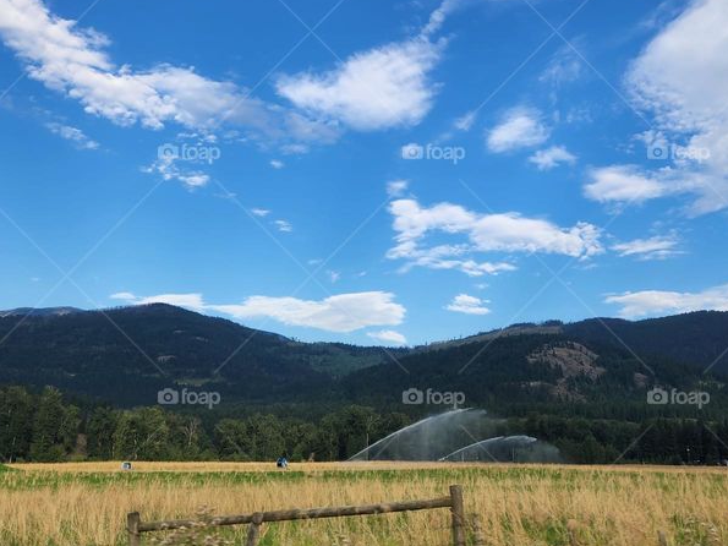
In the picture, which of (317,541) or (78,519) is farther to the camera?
(78,519)

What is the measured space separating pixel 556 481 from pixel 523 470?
81.4 ft

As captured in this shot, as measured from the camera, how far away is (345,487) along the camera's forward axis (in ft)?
95.3

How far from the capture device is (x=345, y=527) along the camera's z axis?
15457 millimetres

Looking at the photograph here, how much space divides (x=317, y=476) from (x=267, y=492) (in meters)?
18.9

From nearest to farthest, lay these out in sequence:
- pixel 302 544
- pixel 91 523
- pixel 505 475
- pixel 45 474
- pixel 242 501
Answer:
pixel 302 544
pixel 91 523
pixel 242 501
pixel 505 475
pixel 45 474

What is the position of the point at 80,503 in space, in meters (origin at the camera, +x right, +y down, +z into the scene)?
(-8.51, 6.96, 21.84)

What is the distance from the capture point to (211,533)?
9.47 m

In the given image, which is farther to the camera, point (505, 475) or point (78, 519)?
point (505, 475)

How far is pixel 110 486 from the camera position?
2831 cm

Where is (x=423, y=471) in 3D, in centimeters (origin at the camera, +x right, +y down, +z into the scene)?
(524, 1683, 5881)

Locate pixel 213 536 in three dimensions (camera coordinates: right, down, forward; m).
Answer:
(-1.89, 3.36, 9.11)

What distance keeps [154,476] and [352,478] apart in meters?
12.3

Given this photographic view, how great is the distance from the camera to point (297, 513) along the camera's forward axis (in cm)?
965

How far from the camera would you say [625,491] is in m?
22.8

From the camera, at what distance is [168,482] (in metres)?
34.4

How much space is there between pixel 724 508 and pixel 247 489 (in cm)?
1750

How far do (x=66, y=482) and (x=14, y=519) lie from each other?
24.2 m

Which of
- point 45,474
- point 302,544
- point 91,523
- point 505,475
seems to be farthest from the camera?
point 45,474

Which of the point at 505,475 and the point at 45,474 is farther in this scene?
the point at 45,474

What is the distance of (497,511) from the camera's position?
726 inches

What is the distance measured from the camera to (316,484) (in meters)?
33.0

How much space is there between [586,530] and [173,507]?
1297 cm
